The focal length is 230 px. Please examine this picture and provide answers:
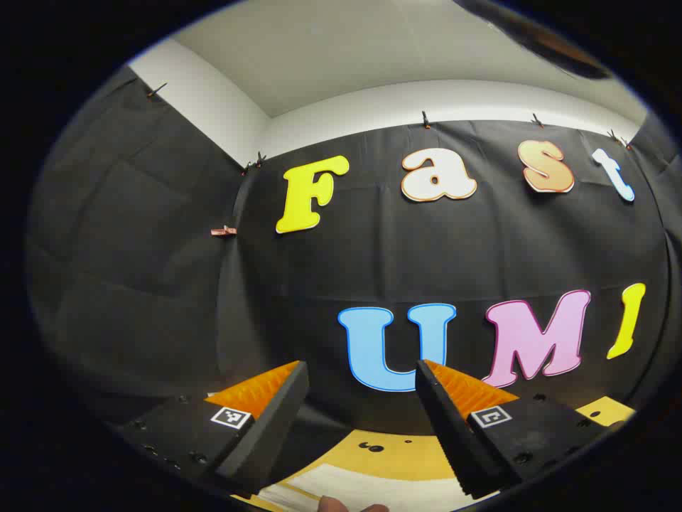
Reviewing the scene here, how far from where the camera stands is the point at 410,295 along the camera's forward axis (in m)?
0.571

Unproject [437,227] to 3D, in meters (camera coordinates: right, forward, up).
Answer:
(0.267, 0.583, 0.090)

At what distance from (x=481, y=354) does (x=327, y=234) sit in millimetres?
601

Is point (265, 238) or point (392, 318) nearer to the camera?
point (392, 318)

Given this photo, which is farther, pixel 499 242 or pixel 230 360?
pixel 230 360

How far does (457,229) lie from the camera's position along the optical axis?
561 millimetres

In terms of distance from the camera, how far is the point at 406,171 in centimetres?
66.1

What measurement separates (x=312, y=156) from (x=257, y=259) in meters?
0.505

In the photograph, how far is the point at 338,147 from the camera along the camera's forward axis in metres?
0.798

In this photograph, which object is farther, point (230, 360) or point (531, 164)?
point (230, 360)

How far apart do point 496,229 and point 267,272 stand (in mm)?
751

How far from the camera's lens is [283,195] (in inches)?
32.56

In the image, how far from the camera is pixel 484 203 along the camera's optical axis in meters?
0.543

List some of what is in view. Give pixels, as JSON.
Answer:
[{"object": "wooden table", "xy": [398, 456]}]

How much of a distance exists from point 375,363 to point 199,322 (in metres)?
0.641

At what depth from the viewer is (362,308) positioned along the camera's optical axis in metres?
0.615

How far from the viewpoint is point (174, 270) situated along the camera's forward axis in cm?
63.8

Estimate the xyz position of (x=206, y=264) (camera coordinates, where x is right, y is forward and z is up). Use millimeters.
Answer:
(-523, 770, -36)
